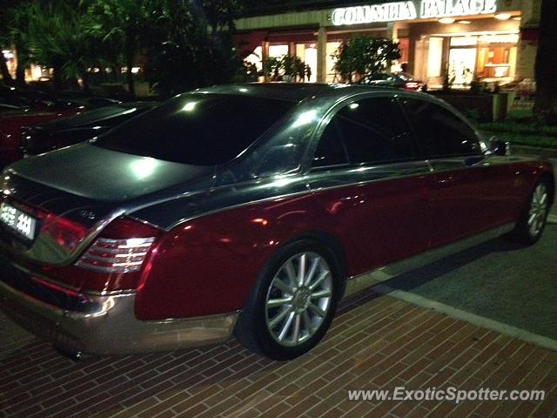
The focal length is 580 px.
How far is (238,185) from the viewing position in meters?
3.31

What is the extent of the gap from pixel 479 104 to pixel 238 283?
1505 cm

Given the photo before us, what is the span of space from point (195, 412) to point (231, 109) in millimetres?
2011

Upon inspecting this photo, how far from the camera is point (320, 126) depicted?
3789mm

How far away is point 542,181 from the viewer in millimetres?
5926

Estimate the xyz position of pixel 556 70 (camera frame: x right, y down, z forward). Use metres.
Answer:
(6.59, -3.27, 13.78)

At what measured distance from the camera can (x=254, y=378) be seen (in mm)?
3459

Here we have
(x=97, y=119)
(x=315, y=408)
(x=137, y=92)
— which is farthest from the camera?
(x=137, y=92)

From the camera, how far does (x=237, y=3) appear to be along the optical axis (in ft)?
44.4

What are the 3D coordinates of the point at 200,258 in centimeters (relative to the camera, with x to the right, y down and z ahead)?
(-41, 26, 306)

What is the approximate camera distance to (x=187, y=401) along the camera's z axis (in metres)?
3.20

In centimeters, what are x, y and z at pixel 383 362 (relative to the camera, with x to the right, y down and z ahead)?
(66, 96, 364)

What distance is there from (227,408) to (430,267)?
2.83 meters

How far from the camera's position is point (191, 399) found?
3230 mm

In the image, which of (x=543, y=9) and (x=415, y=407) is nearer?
(x=415, y=407)

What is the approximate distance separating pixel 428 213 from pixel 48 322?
2.83m

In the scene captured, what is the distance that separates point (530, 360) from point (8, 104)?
30.3ft

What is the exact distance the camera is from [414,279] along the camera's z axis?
16.6 feet

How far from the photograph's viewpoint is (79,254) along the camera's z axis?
9.46 ft

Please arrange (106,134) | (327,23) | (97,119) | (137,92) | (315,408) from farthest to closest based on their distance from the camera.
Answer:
(327,23)
(137,92)
(97,119)
(106,134)
(315,408)

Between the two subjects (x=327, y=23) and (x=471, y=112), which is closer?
(x=471, y=112)

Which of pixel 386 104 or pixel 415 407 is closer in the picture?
pixel 415 407

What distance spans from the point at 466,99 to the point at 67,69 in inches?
465
